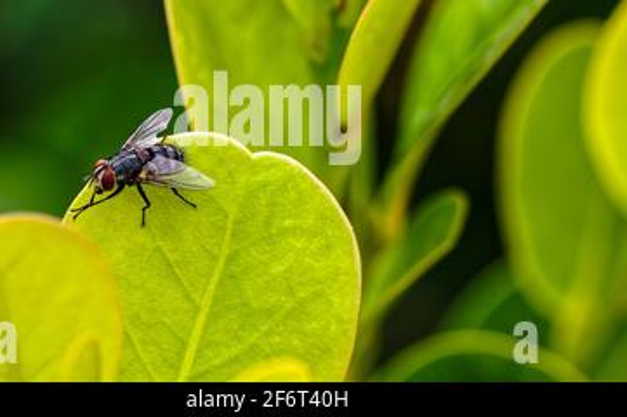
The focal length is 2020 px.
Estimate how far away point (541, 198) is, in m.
0.206
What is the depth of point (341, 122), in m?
0.152
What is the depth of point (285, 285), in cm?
13.8
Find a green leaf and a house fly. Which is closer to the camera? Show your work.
Green leaf: at (561, 197), depth ≈ 20.8 cm
House fly: at (145, 167), depth ≈ 15.9 cm
Compare the depths: 15.9 < 20.8
Answer: house fly
